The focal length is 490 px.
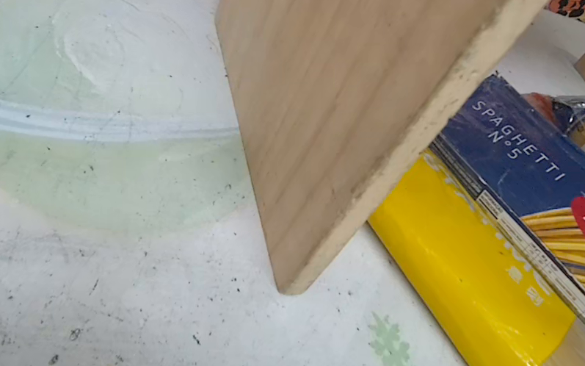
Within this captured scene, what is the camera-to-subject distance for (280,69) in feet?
0.814

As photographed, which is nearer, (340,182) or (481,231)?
(340,182)

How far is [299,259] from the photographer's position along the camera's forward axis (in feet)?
0.757

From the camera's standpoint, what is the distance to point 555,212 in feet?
0.960

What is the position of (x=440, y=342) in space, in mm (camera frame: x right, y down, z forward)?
(77, 77, 271)

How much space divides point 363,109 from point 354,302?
117 mm

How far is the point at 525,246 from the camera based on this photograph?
28.9cm

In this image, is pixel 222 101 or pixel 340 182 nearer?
pixel 340 182

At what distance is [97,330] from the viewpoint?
21.1 centimetres

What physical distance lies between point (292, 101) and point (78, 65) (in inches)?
5.44

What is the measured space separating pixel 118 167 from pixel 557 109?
0.308 metres

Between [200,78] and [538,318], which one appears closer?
[538,318]

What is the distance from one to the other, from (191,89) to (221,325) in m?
0.140

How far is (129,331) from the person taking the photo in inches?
8.46

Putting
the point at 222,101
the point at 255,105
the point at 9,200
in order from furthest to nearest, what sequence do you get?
1. the point at 222,101
2. the point at 255,105
3. the point at 9,200

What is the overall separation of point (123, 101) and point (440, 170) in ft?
0.636

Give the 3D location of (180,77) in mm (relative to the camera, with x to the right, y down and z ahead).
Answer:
(-71, -63, 306)

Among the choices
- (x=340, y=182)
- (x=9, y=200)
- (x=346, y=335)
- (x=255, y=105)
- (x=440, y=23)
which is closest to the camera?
(x=440, y=23)

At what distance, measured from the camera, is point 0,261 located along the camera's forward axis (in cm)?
21.0

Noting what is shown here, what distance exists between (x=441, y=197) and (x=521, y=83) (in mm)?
232

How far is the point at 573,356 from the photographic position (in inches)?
10.09

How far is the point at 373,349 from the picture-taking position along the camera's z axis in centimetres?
25.3

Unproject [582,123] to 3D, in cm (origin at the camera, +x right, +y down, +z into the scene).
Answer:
(20.2, -4.0, 35.5)
